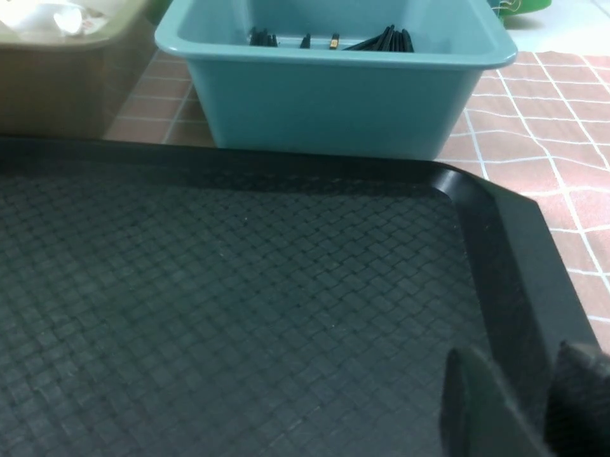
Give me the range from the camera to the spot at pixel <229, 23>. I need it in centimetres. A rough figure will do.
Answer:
54 centimeters.
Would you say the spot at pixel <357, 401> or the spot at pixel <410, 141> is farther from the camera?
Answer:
The spot at pixel <410, 141>.
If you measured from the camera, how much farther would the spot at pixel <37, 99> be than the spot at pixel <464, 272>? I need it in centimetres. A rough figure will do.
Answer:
7 centimeters.
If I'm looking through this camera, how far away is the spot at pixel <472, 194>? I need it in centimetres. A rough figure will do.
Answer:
36 centimeters.
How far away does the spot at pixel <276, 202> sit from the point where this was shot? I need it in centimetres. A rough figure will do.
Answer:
37 centimeters.
